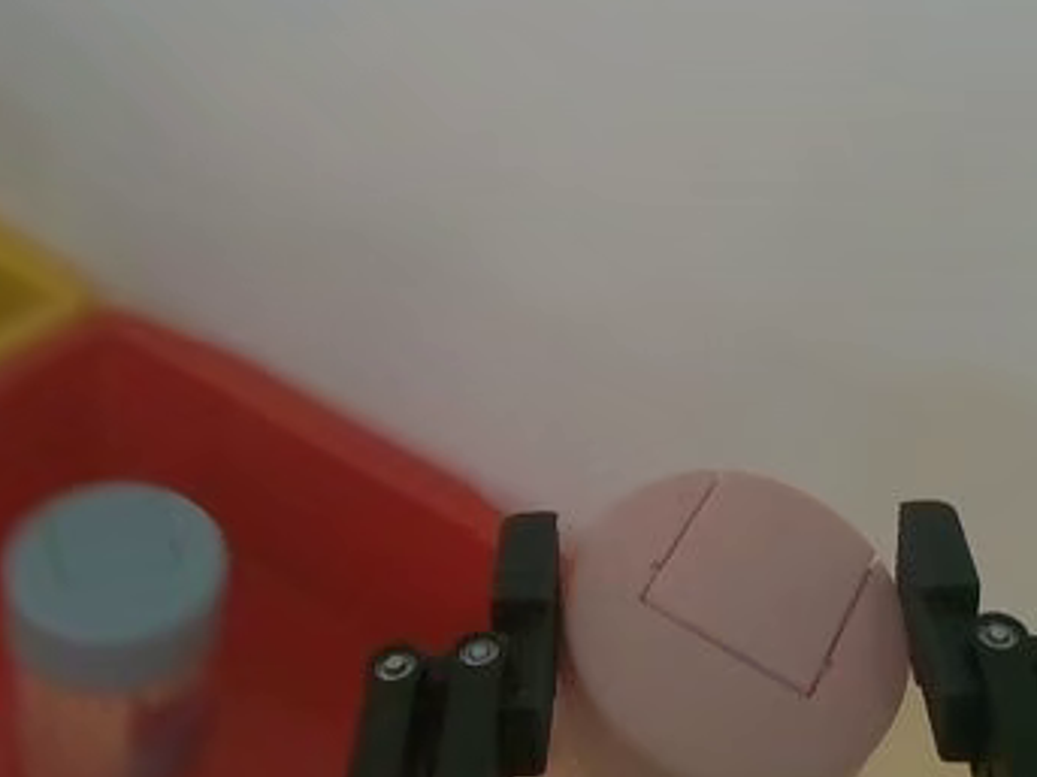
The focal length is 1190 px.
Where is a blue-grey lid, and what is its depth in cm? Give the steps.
Position in the image: (113, 572)
Edges: (114, 485), (114, 690)
Span in pixels = 690 − 485 = 205 px
True span ≈ 4.9 cm
Distance from the camera = focal length × true span / span in pixels = 1190 × 4.9 / 205 = 28.4 cm
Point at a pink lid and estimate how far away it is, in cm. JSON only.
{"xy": [739, 663], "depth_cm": 15.6}
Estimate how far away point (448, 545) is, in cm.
34.2
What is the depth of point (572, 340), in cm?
33.6
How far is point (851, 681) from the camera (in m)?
0.155
